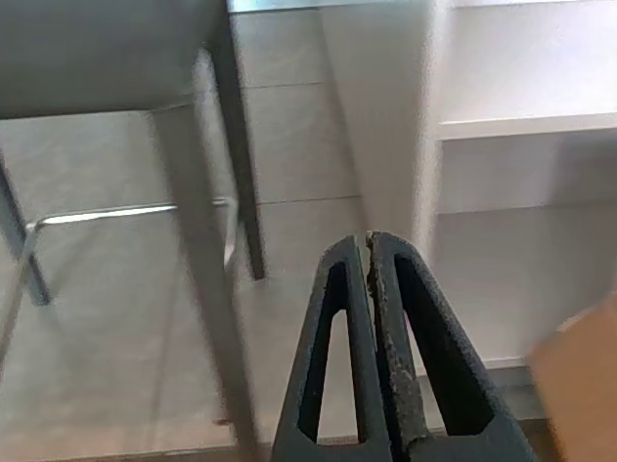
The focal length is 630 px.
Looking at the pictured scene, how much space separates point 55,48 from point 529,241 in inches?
30.11

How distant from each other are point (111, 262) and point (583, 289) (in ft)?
2.74

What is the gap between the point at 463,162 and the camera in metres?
1.02

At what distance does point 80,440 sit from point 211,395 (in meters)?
0.19

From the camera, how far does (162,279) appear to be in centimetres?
115.7

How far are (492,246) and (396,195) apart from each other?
29.6 centimetres

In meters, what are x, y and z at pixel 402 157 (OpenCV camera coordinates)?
(0.108, -0.082, 0.715)

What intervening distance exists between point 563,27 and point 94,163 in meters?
1.11

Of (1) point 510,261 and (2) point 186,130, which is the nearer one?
(2) point 186,130

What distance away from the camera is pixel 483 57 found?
2.361 ft

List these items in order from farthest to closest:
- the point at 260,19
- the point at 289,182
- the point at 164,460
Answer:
the point at 260,19, the point at 289,182, the point at 164,460

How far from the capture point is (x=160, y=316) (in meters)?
1.08

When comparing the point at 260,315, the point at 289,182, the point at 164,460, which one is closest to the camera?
the point at 164,460

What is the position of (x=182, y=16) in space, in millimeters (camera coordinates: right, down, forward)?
(-93, -159, 480)

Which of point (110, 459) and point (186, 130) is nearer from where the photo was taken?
point (186, 130)

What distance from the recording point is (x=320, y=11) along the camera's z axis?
2.17 meters

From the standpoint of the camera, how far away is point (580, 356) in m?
0.71

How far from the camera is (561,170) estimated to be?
1034 mm

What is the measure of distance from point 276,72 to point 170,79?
1.42 metres

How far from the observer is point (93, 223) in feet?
4.32

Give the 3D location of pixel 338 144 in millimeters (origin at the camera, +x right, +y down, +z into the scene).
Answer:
(77, -204, 1512)

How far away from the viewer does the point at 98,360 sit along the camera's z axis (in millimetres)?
1004
